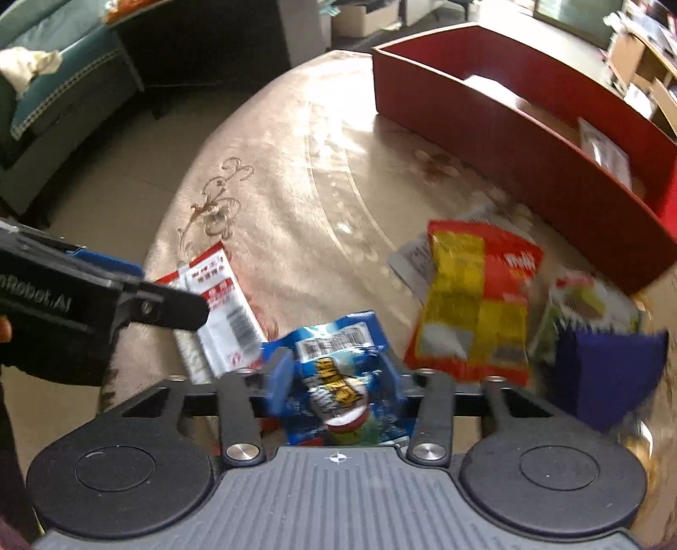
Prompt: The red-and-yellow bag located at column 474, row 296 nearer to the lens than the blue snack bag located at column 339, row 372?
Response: No.

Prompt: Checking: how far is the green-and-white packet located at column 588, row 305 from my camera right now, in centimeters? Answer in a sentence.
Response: The depth of the green-and-white packet located at column 588, row 305 is 14.2 cm.

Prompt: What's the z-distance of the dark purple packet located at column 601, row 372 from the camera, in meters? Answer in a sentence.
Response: Seen from the camera, the dark purple packet located at column 601, row 372 lies at a depth of 0.124 m.

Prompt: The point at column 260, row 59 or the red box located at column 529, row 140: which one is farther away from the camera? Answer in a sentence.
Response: Of the point at column 260, row 59 and the red box located at column 529, row 140, the more remote from the camera is the point at column 260, row 59.

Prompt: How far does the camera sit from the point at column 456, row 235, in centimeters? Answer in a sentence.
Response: The depth of the point at column 456, row 235 is 17.7 cm.

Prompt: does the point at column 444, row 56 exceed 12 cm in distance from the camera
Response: Yes.

